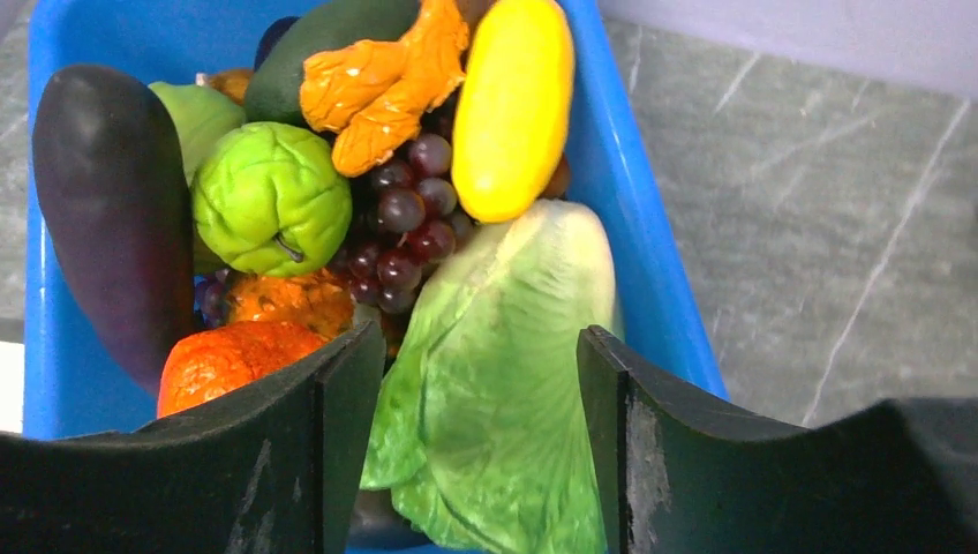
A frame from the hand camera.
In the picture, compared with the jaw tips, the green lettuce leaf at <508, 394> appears lower.
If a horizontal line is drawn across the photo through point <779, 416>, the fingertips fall above it.
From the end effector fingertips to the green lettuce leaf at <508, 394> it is 46 millimetres.
